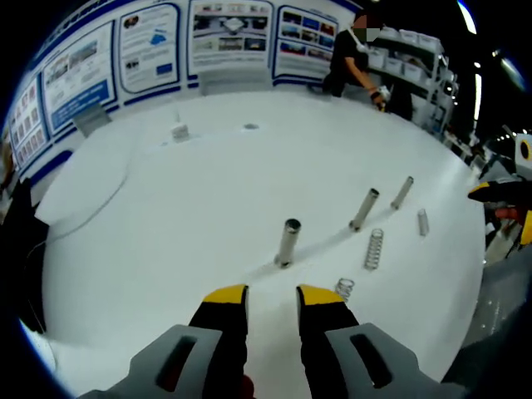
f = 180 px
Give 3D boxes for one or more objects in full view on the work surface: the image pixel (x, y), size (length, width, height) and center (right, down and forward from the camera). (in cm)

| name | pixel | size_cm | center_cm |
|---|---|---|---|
| metal cylindrical pin | [283, 258] | [1.3, 1.1, 5.8] | [1.7, 4.0, 14.1] |

